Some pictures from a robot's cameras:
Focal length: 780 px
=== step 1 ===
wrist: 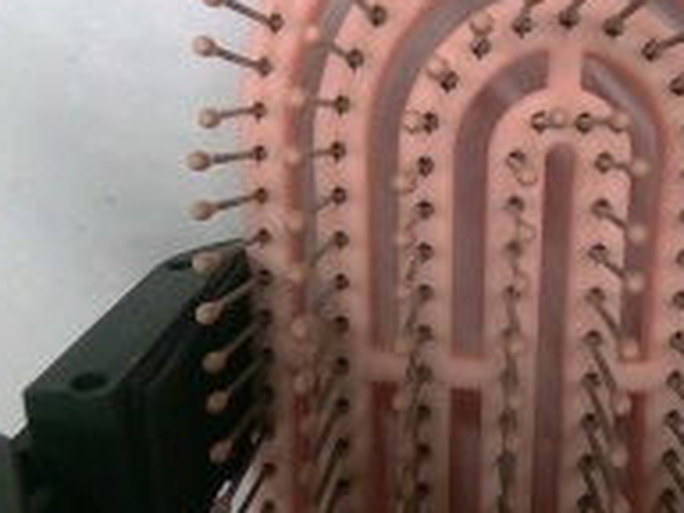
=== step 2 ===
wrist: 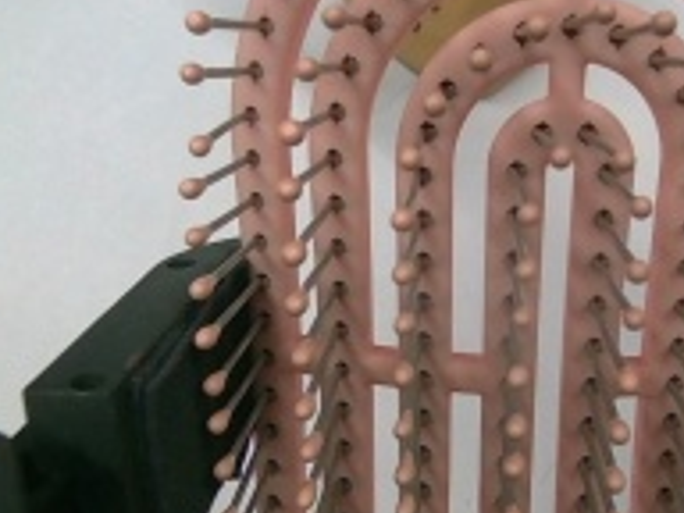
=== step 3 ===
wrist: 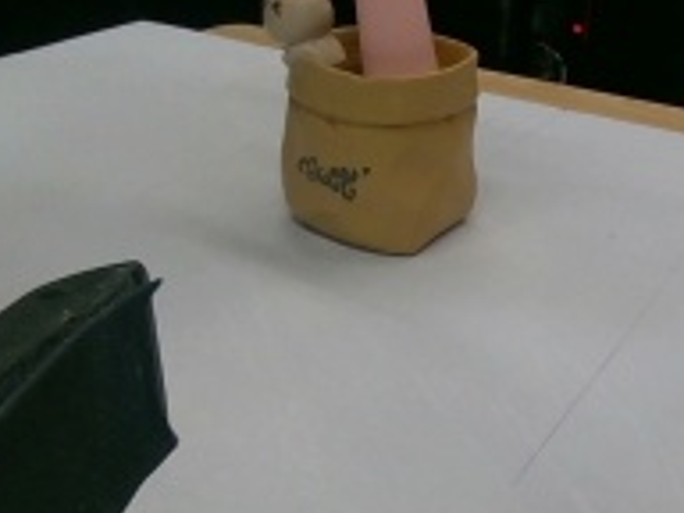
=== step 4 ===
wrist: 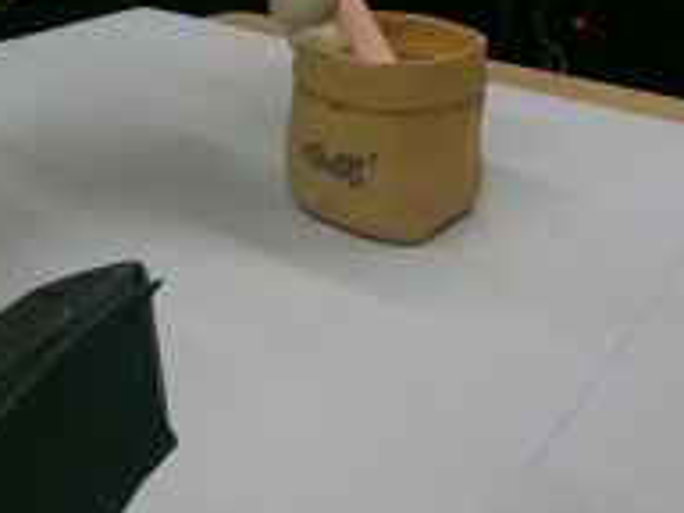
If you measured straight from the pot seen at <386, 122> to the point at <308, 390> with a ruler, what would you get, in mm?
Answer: 107 mm
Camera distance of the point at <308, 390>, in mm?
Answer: 246 mm
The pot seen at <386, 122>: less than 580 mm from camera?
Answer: yes
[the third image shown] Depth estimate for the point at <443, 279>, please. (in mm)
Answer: 306 mm
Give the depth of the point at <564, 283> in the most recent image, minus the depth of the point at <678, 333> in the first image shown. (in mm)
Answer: 210 mm
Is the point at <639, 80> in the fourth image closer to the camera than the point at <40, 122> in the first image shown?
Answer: no
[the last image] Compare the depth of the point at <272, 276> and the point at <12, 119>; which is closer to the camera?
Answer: the point at <272, 276>
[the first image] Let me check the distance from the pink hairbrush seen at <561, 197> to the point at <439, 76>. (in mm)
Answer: 17 mm
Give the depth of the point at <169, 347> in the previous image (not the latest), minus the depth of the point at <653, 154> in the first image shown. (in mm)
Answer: 209 mm
